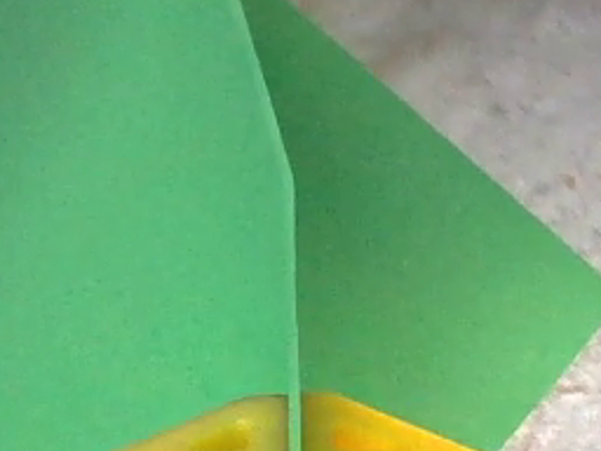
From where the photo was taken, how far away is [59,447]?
0.134 meters

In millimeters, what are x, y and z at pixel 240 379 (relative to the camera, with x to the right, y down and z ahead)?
(-9, 22, 136)

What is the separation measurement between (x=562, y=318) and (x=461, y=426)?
22 mm

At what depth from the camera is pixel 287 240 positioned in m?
0.137

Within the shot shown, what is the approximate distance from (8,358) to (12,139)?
3.1 centimetres

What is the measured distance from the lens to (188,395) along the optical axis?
0.135 m

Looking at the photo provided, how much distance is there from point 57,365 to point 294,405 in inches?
2.25

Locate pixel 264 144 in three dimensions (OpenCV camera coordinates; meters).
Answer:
(-0.006, -0.012, 0.137)

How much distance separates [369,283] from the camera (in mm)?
138

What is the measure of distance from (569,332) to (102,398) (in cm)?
6.9

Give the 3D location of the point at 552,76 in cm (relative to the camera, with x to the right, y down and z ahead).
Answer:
(3.9, -2.3, 14.4)

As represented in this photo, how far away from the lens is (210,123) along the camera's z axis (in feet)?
0.447

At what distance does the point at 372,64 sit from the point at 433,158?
0.017 metres

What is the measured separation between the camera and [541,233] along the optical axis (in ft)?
0.467

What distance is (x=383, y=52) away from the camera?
0.142m

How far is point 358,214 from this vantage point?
0.138 metres

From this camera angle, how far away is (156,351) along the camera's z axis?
0.135m

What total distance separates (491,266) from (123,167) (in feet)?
0.186
